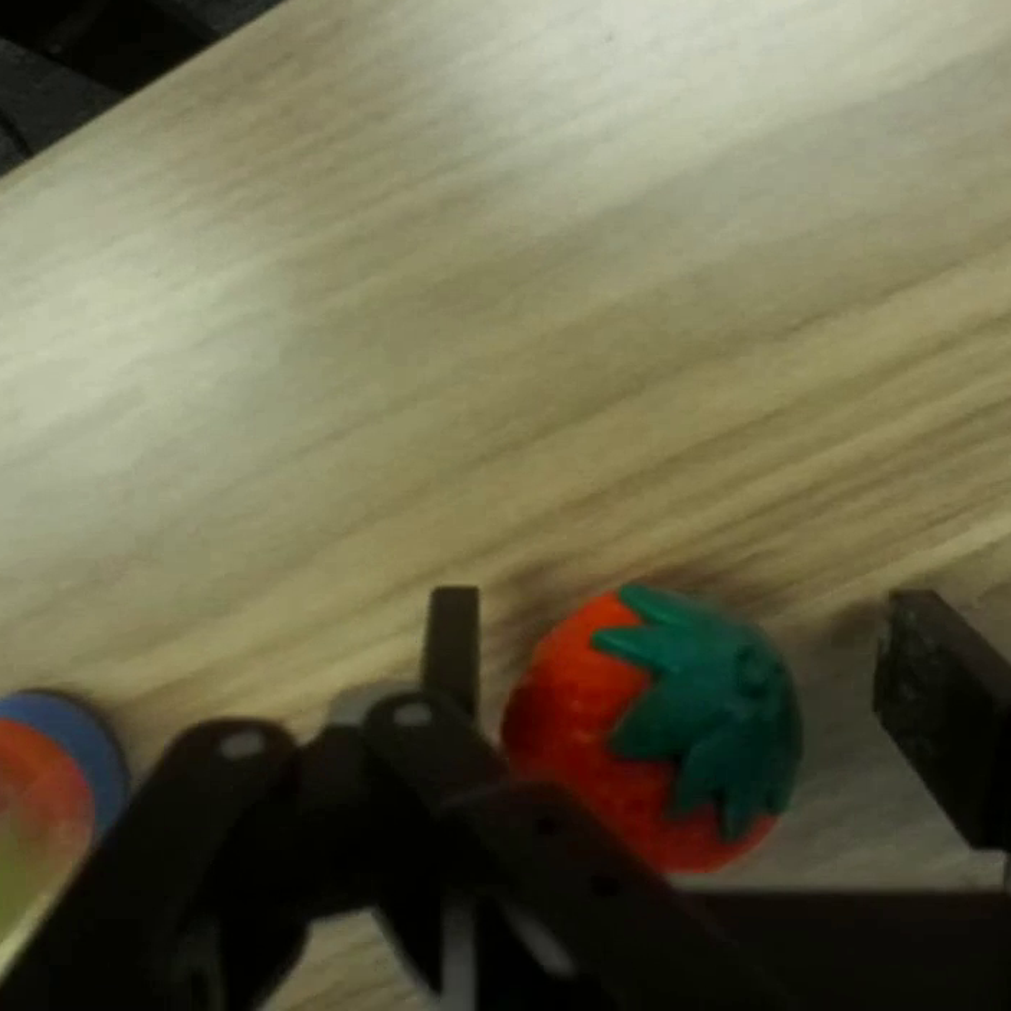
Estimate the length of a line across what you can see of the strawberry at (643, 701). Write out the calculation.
Actual span ~ 4.4 cm
Edges: (548, 632), (787, 807)
Span in the image = sqrt((787 - 548)**2 + (807 - 632)**2) = 296 px
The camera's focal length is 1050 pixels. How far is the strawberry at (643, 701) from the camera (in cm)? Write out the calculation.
Depth = focal length * actual span / span in the image = 1050 * 4.4 / 296 = 15.6 cm
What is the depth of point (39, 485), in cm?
18.8
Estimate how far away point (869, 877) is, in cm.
18.6
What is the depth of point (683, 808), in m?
0.150
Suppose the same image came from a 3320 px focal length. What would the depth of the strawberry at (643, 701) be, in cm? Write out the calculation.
Depth = focal length * actual span / span in the image = 3320 * 4.4 / 296 = 49.4 cm
